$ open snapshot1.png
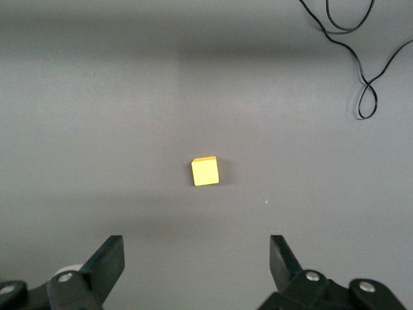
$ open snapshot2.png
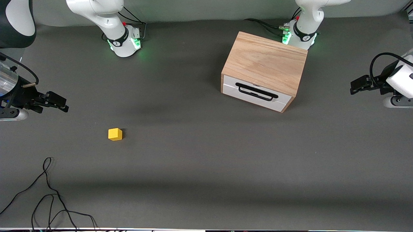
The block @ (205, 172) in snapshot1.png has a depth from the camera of 515mm.
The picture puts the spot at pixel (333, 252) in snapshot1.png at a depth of 582mm.
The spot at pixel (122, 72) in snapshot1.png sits 543mm from the camera.
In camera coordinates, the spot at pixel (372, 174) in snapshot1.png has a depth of 557mm.
